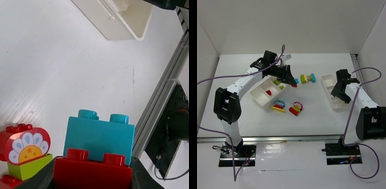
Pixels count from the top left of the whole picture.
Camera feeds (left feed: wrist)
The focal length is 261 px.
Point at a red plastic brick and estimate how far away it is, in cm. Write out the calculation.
Pixel: (91, 180)
Edge pixels: (53, 171), (130, 181)
Span in the image = √((130 − 53)² + (181 − 171)²) = 78 px
True span ≈ 3.2 cm
Distance = focal length × true span ÷ span in the image = 261 × 3.2 ÷ 78 = 10.7 cm
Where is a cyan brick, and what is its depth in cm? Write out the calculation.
Pixel: (99, 139)
Edge pixels: (66, 132), (133, 141)
Span in the image = √((133 − 66)² + (141 − 132)²) = 68 px
True span ≈ 3.1 cm
Distance = focal length × true span ÷ span in the image = 261 × 3.1 ÷ 68 = 11.9 cm
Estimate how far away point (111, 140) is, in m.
0.120
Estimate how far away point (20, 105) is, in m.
0.328
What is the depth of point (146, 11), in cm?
41.8
